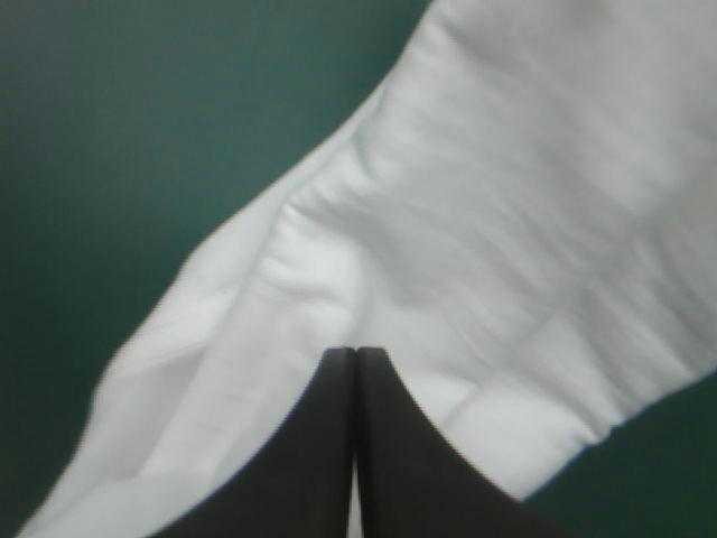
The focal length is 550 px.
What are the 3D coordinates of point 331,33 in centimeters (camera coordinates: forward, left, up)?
(17.5, 0.7, 6.6)

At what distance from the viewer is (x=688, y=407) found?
0.19 meters

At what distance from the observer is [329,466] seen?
73 mm

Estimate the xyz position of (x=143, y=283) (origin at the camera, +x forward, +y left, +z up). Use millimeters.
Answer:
(163, 61, -12)

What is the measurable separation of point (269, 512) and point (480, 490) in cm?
2.5

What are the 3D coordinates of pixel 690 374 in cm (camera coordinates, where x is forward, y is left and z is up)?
(17.3, -10.4, -4.1)

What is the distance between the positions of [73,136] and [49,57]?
0.02 meters

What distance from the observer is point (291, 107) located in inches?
6.75

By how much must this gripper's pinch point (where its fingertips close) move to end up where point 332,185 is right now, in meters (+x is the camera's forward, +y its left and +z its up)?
(0.049, 0.008, 0.049)

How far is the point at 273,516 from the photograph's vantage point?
0.202ft

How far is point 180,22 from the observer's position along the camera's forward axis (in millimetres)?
167

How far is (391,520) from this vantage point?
61mm

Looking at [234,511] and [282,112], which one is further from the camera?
[282,112]

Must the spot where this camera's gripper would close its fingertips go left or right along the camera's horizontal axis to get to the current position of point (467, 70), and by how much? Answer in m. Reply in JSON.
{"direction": "right", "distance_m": 0.033}

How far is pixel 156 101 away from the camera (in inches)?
6.53

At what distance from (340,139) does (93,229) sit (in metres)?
0.08

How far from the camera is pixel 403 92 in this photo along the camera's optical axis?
0.561 feet

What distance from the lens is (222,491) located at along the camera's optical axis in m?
0.07

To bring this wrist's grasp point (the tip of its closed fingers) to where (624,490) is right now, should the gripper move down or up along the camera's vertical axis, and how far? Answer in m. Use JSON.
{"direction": "down", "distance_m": 0.051}

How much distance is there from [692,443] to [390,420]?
0.515ft

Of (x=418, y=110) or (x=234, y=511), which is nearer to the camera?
(x=234, y=511)

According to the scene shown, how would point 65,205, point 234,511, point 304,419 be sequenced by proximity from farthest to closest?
point 65,205 → point 304,419 → point 234,511

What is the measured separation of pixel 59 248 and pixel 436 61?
0.12 m

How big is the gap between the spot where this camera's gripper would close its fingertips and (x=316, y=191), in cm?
6.9

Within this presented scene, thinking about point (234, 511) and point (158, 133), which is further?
point (158, 133)

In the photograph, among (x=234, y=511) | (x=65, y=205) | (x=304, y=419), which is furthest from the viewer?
(x=65, y=205)

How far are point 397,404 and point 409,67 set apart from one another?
0.11 meters
